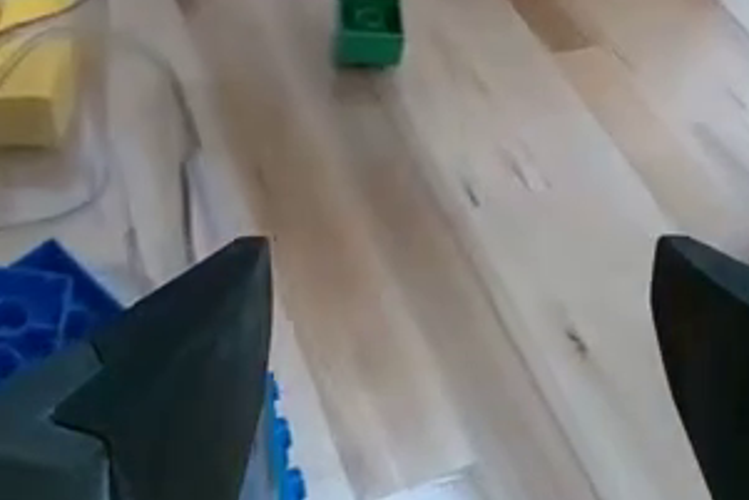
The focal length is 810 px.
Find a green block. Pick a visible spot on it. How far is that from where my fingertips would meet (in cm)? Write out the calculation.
Where the fingertips would meet: pixel (461, 272), depth ≈ 10.9 cm
Green block: pixel (369, 36), depth ≈ 37.5 cm
Forward = object depth - fingertip depth = 37.5 - 10.9 = 26.6 cm
Right of the fingertips ≈ -1.7 cm
Down from the fingertips ≈ -6.5 cm
Distance = sqrt(forward^2 + right^2 + down^2) = sqrt(26.6^2 + (-1.7)^2 + (-6.5)^2) = 27.4 cm
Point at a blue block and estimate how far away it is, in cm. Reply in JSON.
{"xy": [11, 302], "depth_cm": 23.4}
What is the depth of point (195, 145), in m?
0.34
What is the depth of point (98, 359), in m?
0.07
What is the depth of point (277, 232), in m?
0.32
